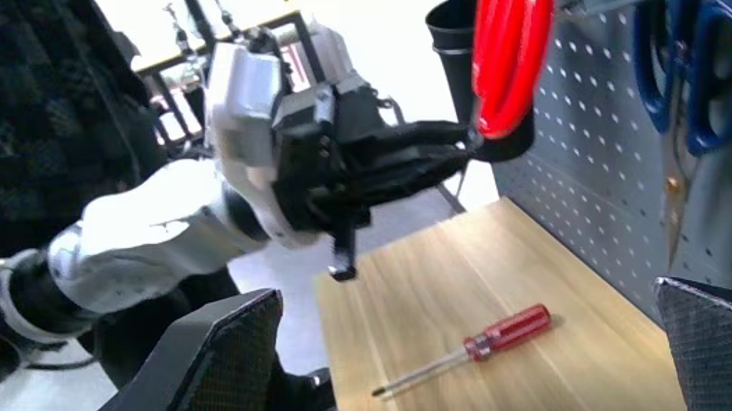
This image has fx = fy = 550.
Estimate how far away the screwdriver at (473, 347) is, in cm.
50.2
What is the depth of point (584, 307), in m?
0.519
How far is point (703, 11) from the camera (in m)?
0.252
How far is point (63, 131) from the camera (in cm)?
72.1
